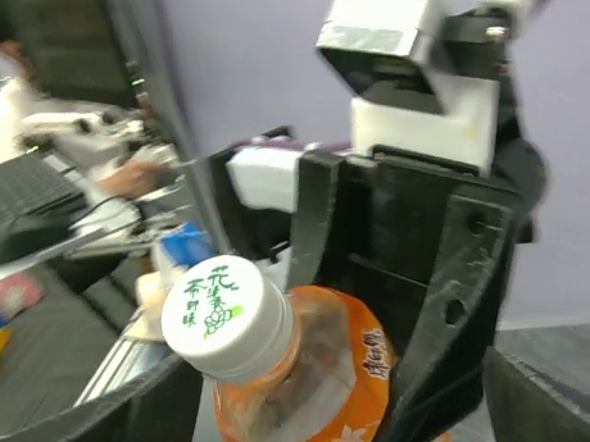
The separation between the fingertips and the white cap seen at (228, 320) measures 1.7 inches.
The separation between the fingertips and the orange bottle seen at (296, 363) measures 0.5 inches.
